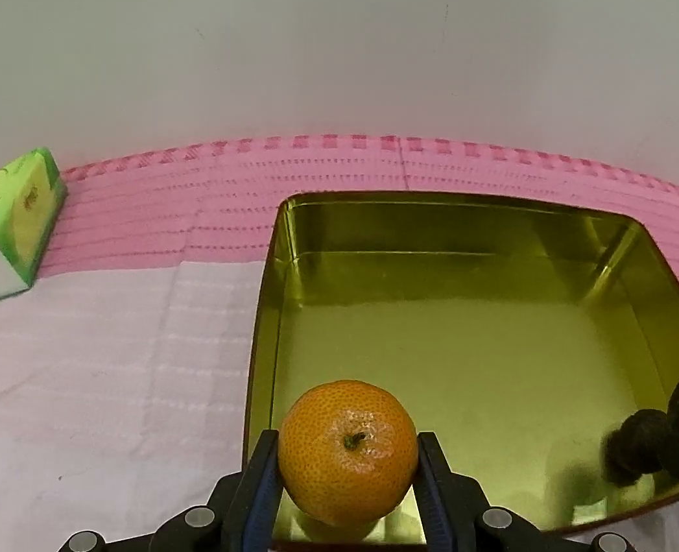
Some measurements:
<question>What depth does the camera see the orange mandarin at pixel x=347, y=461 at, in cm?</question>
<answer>9.2 centimetres</answer>
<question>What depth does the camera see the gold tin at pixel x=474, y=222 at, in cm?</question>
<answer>23.3 centimetres</answer>
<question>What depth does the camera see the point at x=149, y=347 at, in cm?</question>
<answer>21.2 centimetres</answer>
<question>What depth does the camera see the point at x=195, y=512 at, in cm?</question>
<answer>7.2 centimetres</answer>
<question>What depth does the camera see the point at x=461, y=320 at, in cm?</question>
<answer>22.1 centimetres</answer>
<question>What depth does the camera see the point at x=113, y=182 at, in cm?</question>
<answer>33.4 centimetres</answer>
